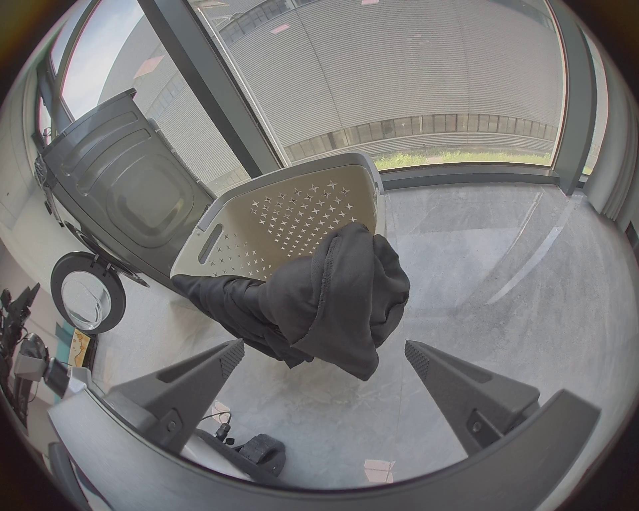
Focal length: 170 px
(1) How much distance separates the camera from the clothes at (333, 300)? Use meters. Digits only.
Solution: 0.131
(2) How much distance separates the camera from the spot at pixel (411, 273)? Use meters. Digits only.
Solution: 0.480
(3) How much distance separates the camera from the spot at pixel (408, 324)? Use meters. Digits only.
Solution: 0.403
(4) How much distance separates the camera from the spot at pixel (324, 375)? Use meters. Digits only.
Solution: 0.399
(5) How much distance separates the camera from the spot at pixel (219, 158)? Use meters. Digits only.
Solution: 0.734
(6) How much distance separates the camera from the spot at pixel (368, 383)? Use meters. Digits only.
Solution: 0.354
